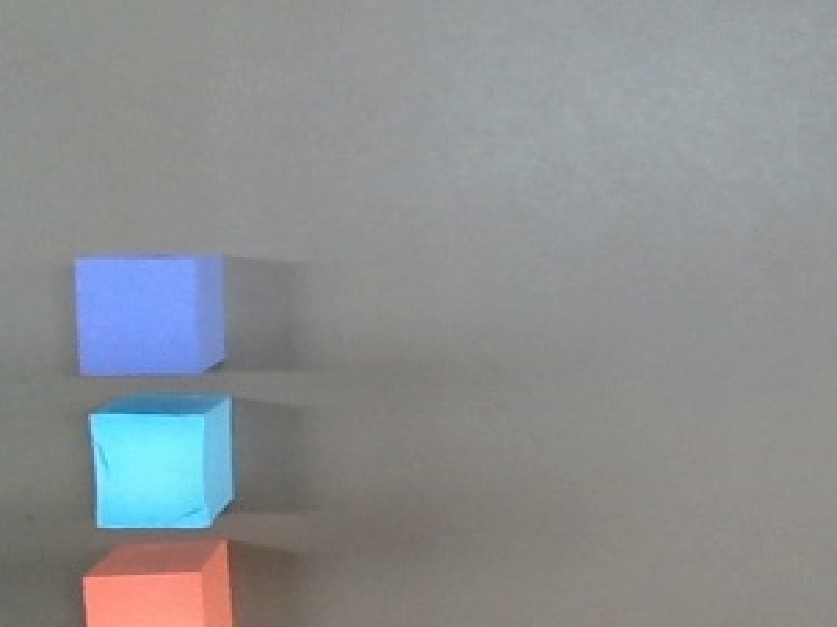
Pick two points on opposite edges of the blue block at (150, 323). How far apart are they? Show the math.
True span ≈ 5.9 cm
Edges: (150, 258), (150, 374)
Span in pixels = 374 - 258 = 116 px
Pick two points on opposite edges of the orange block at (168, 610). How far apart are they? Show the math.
True span ≈ 7.5 cm
Edges: (88, 617), (231, 606)
Span in pixels = √((231 - 88)² + (617 - 606)²) = 143 px
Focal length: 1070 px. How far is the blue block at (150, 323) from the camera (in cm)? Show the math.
Depth = focal length × true span / span in pixels = 1070 × 5.9 / 116 = 54.4 cm
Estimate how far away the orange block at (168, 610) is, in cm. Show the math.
Depth = focal length × true span / span in pixels = 1070 × 7.5 / 143 = 56.1 cm
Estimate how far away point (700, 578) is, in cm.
65.2
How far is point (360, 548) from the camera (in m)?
0.64
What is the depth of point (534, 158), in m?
0.61
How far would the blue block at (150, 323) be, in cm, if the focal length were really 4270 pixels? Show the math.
Depth = focal length × true span / span in pixels = 4270 × 5.9 / 116 = 217.2 cm
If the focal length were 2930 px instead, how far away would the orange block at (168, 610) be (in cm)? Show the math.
Depth = focal length × true span / span in pixels = 2930 × 7.5 / 143 = 153.7 cm
